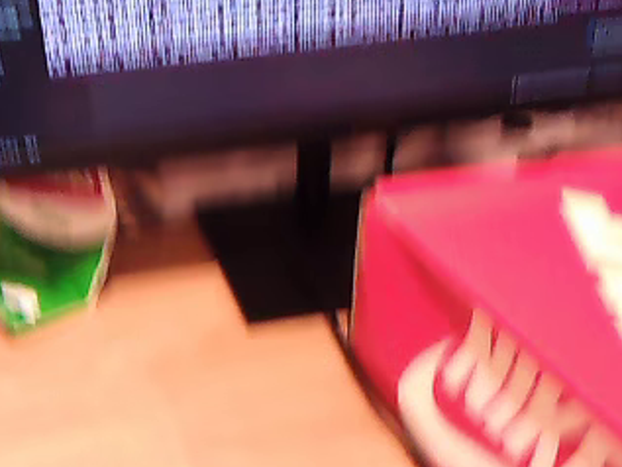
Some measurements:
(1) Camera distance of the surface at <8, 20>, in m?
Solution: I'd estimate 0.482 metres.
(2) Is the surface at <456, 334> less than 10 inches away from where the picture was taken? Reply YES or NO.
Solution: NO
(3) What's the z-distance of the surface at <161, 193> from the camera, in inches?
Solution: It's about 27.3 inches away.
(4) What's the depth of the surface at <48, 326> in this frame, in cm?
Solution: Approximately 57.1 centimetres.
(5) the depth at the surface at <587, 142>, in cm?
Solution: About 77.3 centimetres.
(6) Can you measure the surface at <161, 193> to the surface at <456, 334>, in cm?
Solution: Approximately 33.1 centimetres.
